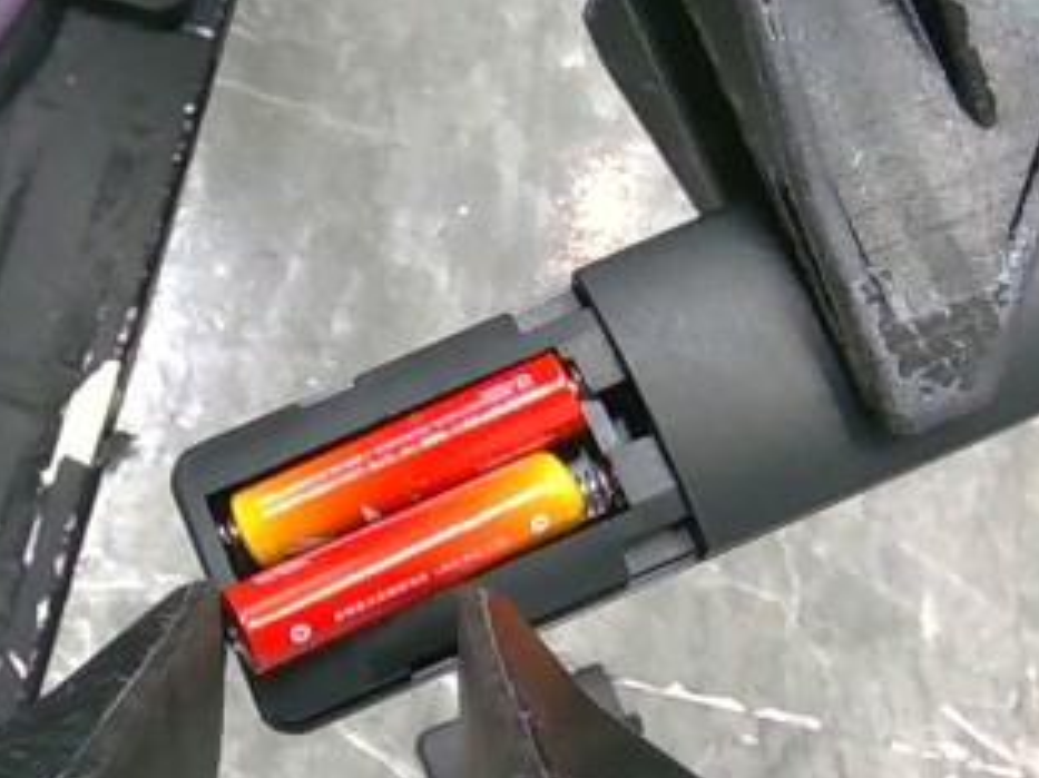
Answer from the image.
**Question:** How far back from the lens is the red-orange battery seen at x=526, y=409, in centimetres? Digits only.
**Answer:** 15.5

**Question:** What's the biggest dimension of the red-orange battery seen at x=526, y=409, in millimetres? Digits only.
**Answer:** 44

